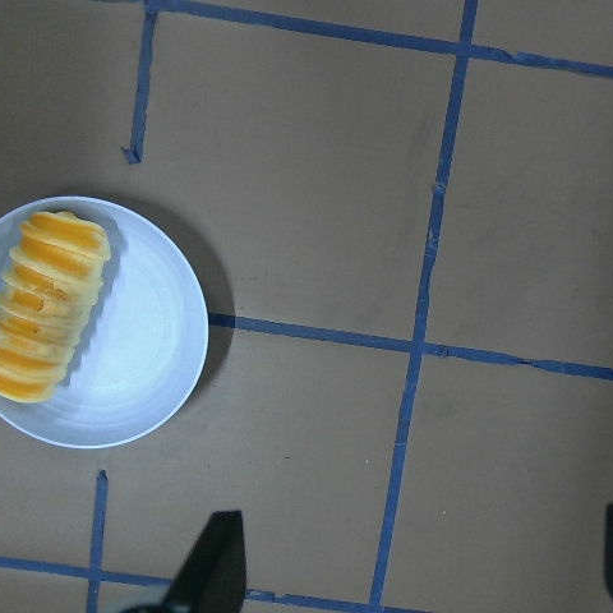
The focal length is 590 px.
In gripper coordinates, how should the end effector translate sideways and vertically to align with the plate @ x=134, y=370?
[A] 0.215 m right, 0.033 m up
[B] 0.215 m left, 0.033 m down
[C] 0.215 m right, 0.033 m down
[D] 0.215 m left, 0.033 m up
[B] 0.215 m left, 0.033 m down
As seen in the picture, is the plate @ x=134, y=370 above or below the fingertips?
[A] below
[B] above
[B] above
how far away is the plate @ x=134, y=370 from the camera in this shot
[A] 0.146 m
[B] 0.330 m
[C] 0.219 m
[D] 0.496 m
[D] 0.496 m
